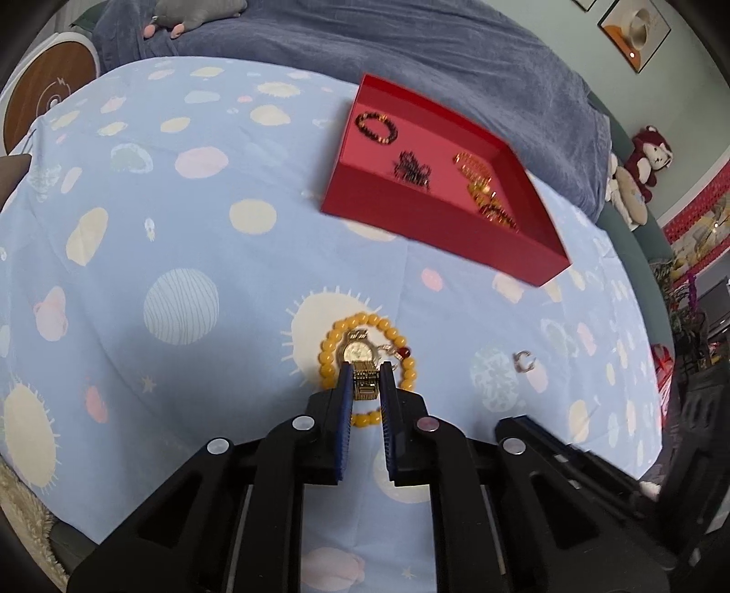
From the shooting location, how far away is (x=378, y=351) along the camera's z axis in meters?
0.162

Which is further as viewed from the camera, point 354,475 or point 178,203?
point 178,203

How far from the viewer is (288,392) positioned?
134mm

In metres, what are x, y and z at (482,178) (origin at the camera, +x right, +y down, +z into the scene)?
(0.153, -0.155, 0.323)

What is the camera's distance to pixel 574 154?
918 millimetres

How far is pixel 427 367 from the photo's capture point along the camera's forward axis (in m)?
0.170

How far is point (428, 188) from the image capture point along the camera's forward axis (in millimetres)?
261

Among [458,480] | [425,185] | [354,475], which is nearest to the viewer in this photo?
[458,480]

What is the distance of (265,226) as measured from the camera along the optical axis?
0.176 m

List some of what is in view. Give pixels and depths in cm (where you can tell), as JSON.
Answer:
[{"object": "gold wristwatch", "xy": [360, 353], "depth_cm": 15.6}, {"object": "red tray", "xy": [437, 224], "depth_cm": 20.1}, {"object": "yellow bead bracelet", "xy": [335, 335]}, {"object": "planet-print sheet", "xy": [182, 192], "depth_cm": 16.3}, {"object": "small red-beaded charm", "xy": [402, 352], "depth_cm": 16.6}]

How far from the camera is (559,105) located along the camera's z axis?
88.9cm

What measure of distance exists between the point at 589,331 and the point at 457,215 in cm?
25.9

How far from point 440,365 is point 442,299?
5.1 cm

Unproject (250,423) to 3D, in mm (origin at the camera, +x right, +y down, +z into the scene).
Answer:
(-56, 62, 120)

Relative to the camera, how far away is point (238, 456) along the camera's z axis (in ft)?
0.211

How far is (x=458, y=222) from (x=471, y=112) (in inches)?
31.58

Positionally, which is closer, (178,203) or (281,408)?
(281,408)
